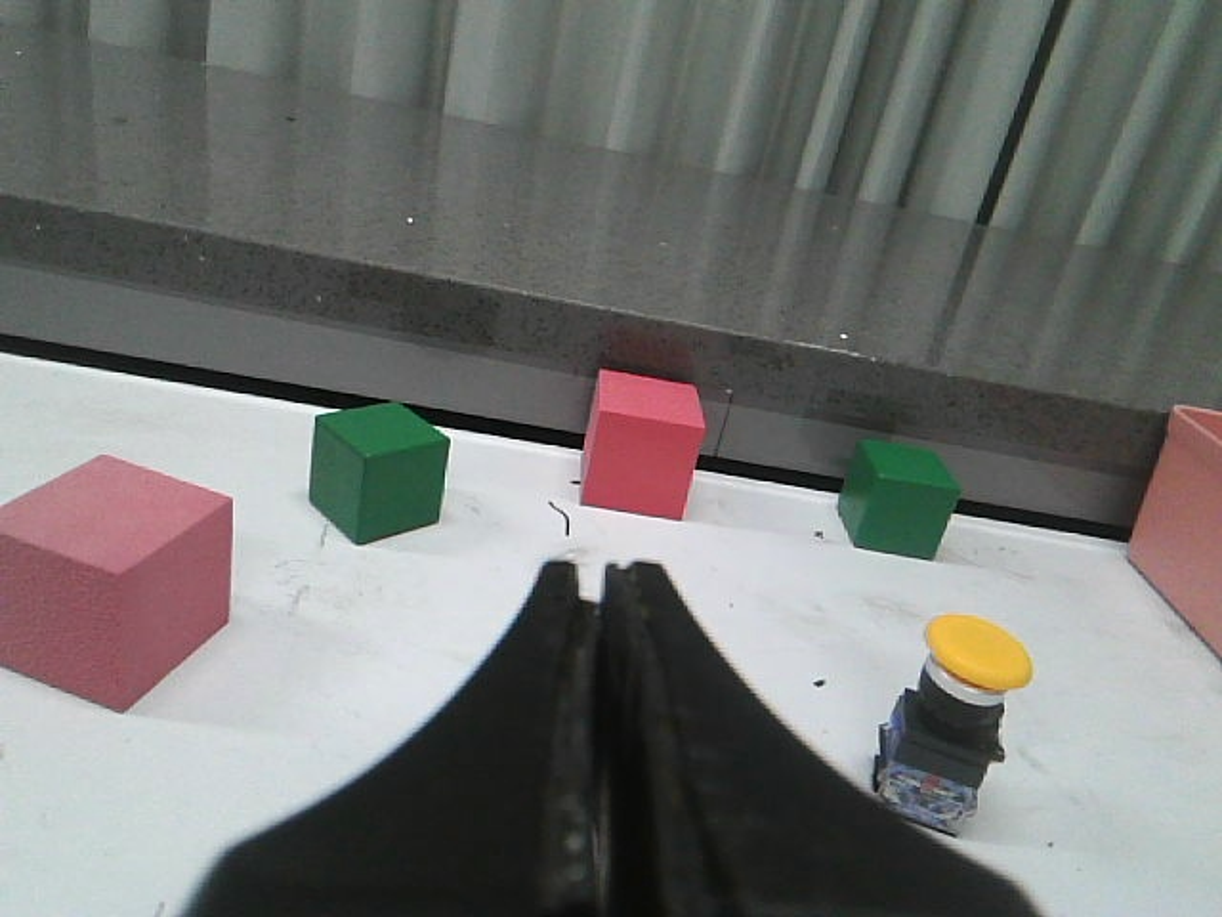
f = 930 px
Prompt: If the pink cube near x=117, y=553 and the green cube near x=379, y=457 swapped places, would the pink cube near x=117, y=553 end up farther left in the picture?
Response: no

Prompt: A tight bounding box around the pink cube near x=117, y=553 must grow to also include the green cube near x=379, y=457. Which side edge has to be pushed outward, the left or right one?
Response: right

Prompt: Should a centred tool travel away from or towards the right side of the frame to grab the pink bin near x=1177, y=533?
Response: towards

